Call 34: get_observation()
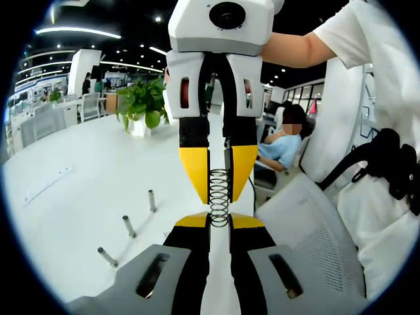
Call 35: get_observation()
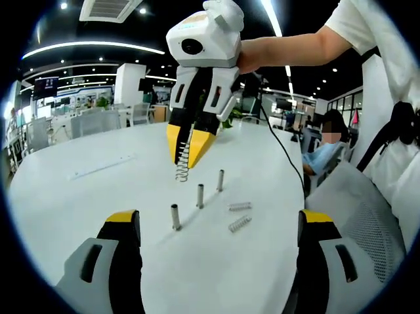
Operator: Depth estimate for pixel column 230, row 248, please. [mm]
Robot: About 192 mm.
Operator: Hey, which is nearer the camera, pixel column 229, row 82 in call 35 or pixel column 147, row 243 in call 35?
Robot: Pixel column 229, row 82 in call 35.
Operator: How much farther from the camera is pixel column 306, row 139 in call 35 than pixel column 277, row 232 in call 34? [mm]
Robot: 2075 mm.
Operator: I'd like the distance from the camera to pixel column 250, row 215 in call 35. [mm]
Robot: About 272 mm.
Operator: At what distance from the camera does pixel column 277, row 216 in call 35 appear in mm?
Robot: About 271 mm.
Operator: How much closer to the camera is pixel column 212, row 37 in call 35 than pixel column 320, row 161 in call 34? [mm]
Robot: 2008 mm.
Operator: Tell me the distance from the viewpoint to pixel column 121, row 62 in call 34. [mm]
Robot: About 4128 mm.
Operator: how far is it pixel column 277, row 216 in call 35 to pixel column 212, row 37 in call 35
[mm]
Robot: About 337 mm.
